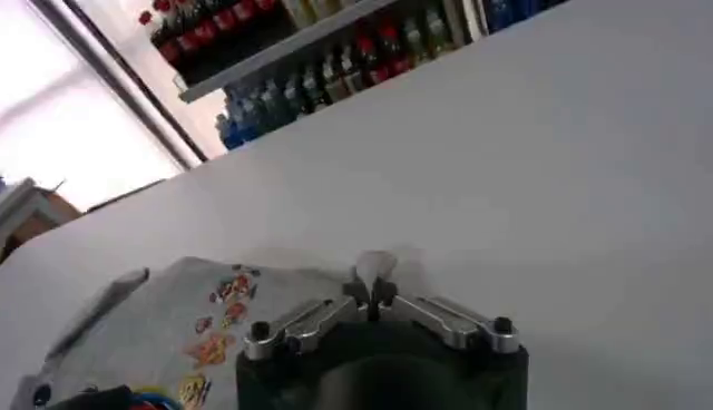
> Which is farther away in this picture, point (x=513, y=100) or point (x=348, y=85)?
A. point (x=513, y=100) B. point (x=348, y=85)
B. point (x=348, y=85)
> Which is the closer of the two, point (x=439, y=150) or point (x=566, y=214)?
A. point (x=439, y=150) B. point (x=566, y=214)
B. point (x=566, y=214)
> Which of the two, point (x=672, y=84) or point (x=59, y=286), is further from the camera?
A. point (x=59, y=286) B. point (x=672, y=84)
A. point (x=59, y=286)
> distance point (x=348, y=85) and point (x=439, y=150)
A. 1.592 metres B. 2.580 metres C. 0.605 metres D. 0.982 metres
D. 0.982 metres
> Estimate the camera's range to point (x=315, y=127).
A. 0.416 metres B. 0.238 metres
A. 0.416 metres
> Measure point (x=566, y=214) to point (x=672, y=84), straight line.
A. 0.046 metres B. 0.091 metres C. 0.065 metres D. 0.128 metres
D. 0.128 metres
